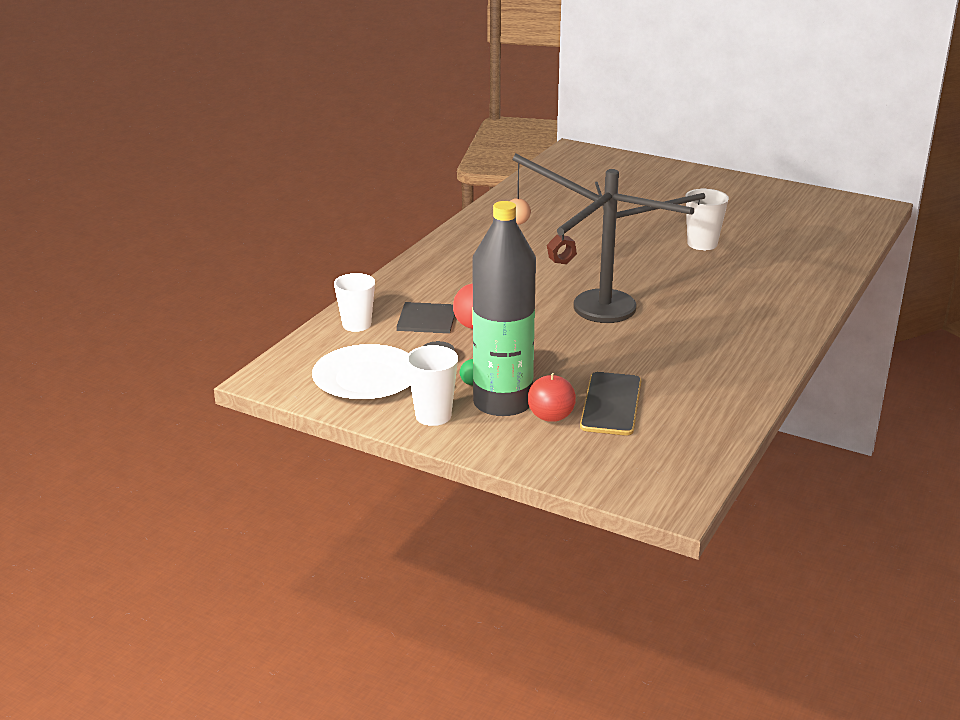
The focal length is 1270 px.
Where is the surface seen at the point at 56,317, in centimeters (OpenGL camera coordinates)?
(-112.4, 11.3, -335.7)

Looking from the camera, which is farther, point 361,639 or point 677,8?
point 677,8

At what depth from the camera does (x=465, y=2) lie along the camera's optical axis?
6.125 m

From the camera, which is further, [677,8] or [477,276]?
[677,8]

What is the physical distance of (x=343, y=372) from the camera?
1.930 meters

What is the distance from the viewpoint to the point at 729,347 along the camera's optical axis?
6.574 feet

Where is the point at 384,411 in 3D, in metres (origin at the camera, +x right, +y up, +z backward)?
(-0.139, -0.075, -1.842)

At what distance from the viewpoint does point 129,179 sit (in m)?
4.186

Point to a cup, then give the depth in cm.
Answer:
[706,219], 210.0 cm

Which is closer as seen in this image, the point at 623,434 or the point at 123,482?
the point at 623,434

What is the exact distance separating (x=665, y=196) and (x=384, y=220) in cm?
152.5

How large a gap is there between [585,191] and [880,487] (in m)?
1.107

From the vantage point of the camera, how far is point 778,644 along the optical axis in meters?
2.283

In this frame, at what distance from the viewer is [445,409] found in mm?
1800

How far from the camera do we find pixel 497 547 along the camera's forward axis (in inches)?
99.29

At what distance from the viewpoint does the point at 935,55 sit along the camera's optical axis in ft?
7.719

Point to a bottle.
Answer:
(503, 316)

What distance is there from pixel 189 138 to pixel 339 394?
291.2 cm

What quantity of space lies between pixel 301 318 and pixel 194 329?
27.8 centimetres
